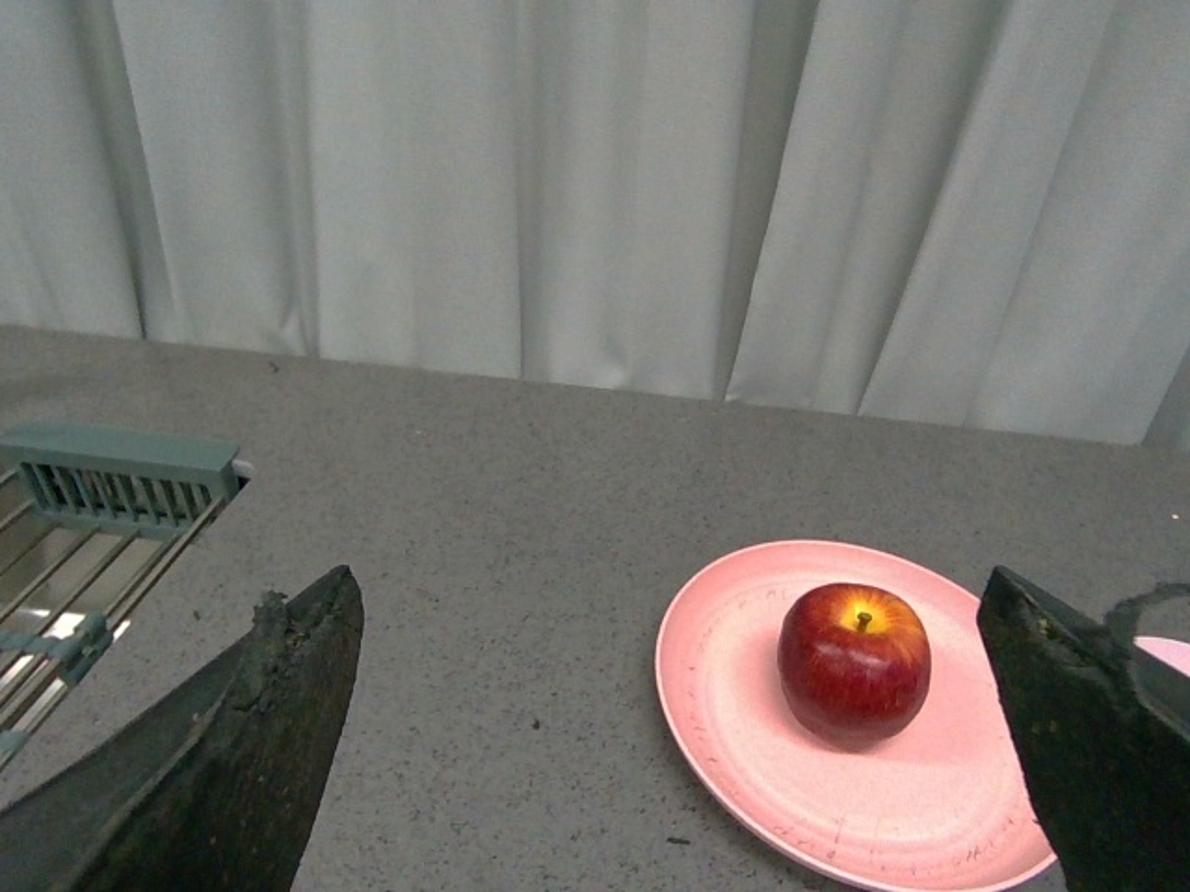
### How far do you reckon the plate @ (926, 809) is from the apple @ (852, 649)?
It's about 3.7 inches.

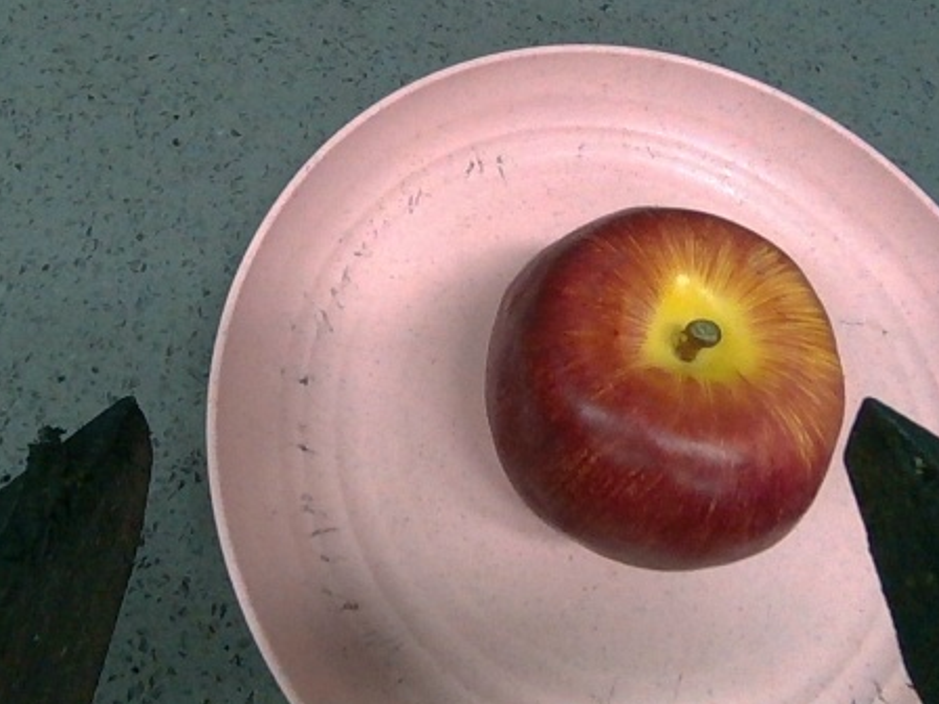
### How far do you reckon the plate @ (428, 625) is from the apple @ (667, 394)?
It's about 3.5 inches.

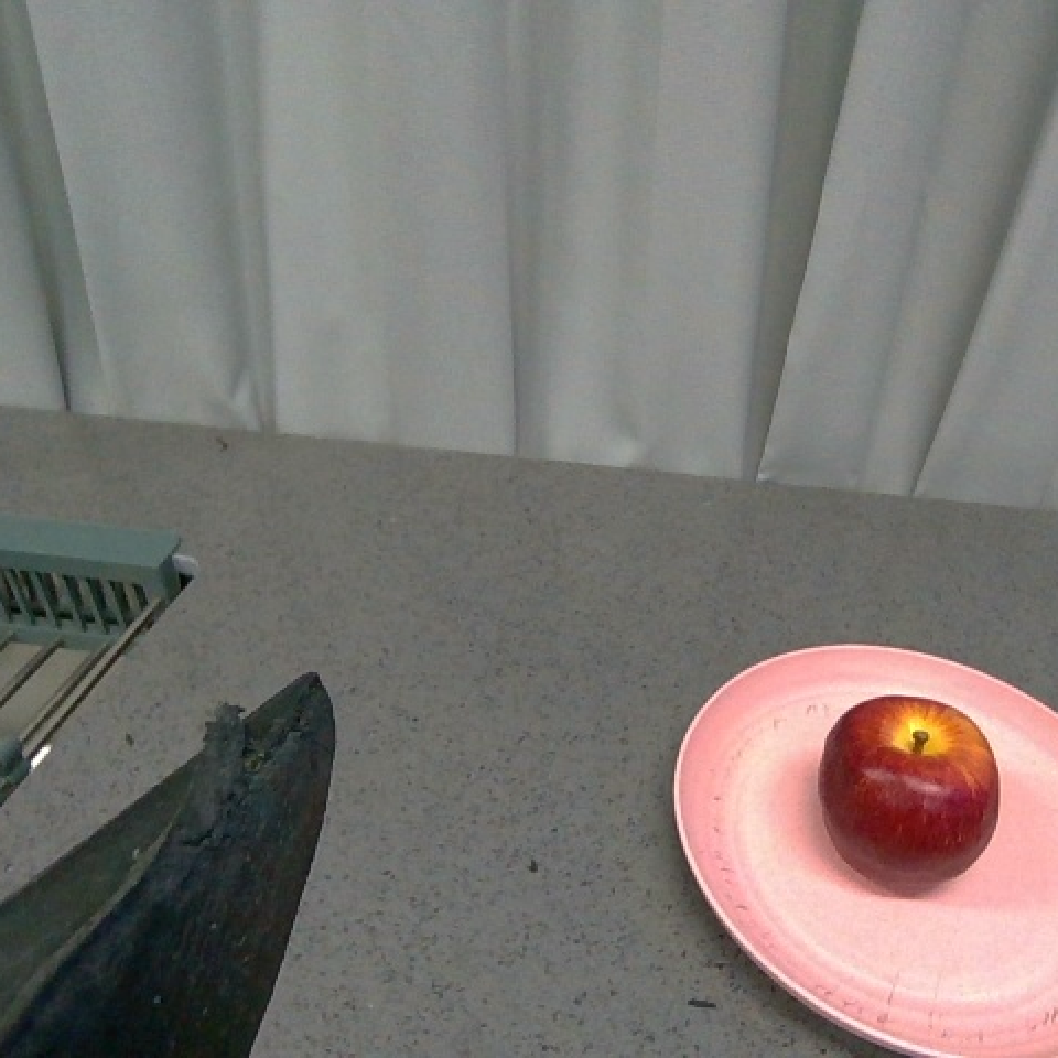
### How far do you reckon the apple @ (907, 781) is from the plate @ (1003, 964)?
It's about 3.7 inches.

